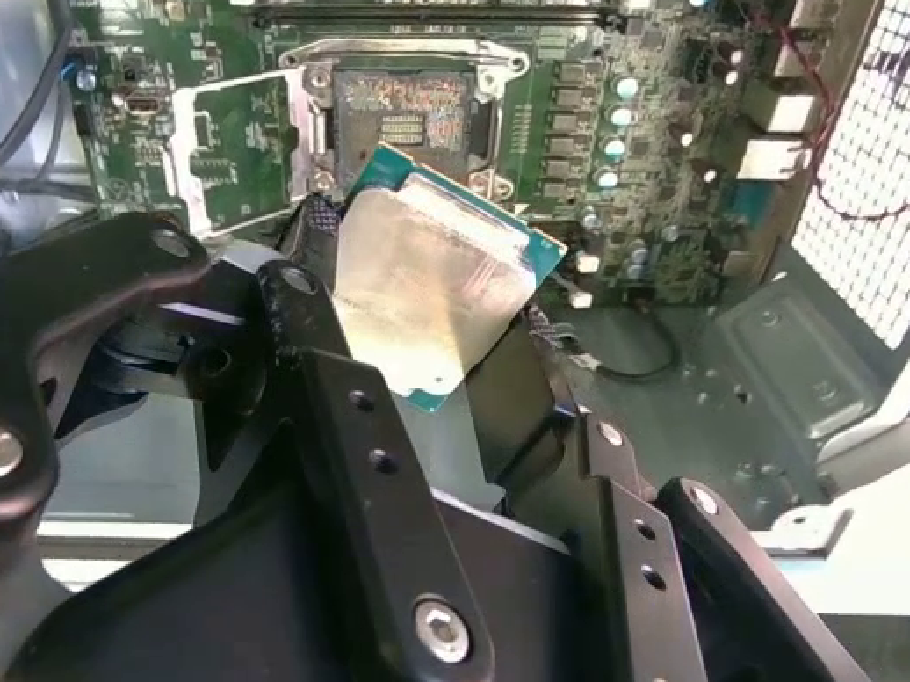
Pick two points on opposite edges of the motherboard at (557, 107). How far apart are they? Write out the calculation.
Actual span ≈ 30.3 cm
Edges: (76, 107), (821, 107)
Apparent span = 821 - 76 = 745 px
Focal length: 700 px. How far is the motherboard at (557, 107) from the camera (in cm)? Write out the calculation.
Distance from the camera = focal length × actual span / apparent span = 700 × 30.3 / 745 = 28.5 cm
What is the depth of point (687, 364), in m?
0.315
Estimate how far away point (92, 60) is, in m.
0.290
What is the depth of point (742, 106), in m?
0.290
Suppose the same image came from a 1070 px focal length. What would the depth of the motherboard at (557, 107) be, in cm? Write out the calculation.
Distance from the camera = focal length × actual span / apparent span = 1070 × 30.3 / 745 = 43.5 cm
